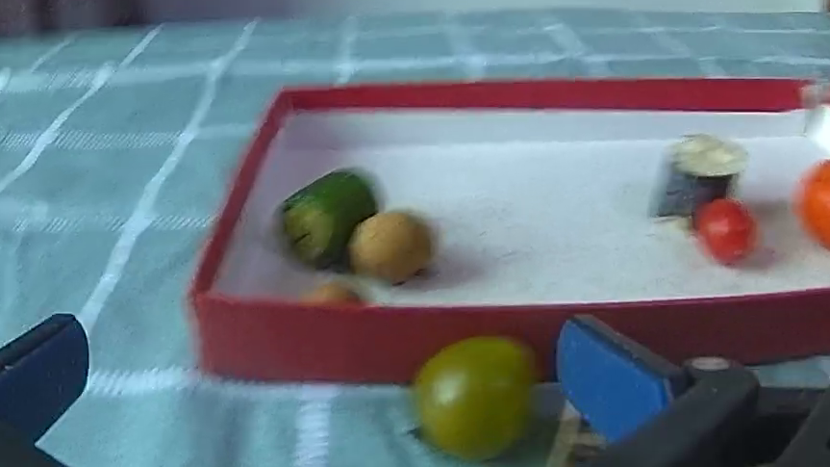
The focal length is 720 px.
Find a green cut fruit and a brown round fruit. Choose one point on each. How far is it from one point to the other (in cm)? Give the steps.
Green cut fruit: pixel (320, 217), depth ≈ 27.3 cm
Brown round fruit: pixel (394, 243), depth ≈ 25.8 cm
Gap across the image ≈ 2.8 cm
Depth gap = 27.3 − 25.8 = 1.5 cm
Distance = √(gap across the image² + depth gap²) = √(2.8² + 1.5²) = 3.2 cm
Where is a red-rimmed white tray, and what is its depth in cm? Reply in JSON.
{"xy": [534, 182], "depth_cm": 33.1}
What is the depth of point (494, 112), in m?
0.371
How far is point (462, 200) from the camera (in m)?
0.322
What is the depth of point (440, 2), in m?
1.198
